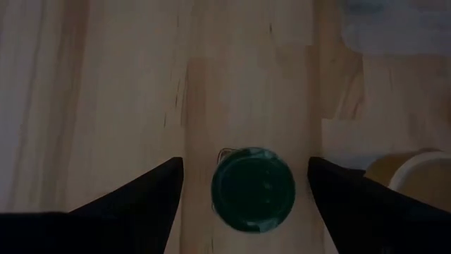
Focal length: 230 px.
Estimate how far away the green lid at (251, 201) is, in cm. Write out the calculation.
True size ≈ 4.3 cm
Edges: (249, 232), (256, 148)
Size in the image = √((256 − 249)² + (232 − 148)²) = 84 px
Depth = focal length × true size / size in the image = 230 × 4.3 / 84 = 11.8 cm
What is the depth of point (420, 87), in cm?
23.7
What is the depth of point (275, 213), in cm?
11.7
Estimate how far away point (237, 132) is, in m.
0.231
